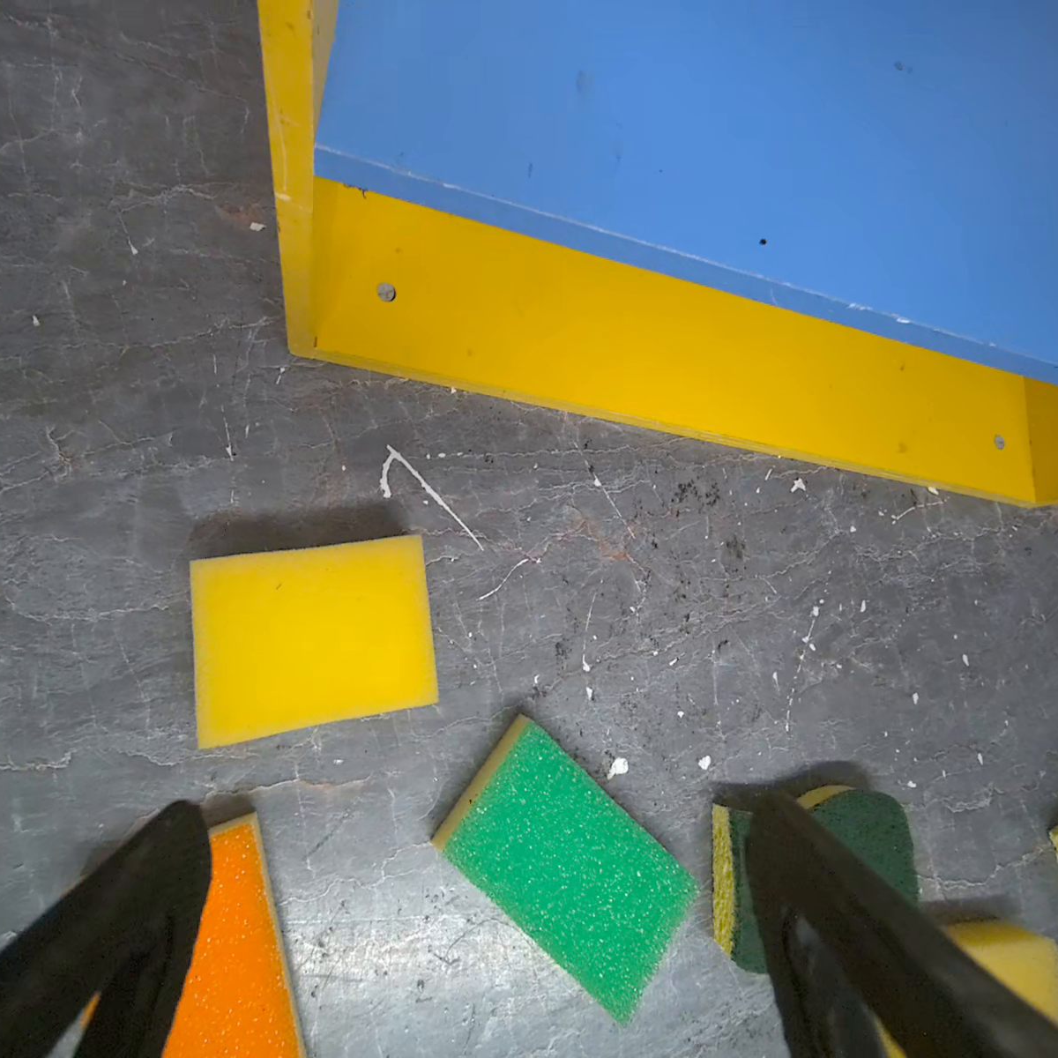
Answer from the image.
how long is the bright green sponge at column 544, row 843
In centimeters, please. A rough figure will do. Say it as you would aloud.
Twelve centimetres.
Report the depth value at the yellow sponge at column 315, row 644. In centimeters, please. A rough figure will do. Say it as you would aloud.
Twenty-five centimetres.
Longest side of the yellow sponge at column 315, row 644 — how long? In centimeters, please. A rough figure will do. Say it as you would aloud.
Ten centimetres.
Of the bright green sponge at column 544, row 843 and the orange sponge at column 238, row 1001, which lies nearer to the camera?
The orange sponge.
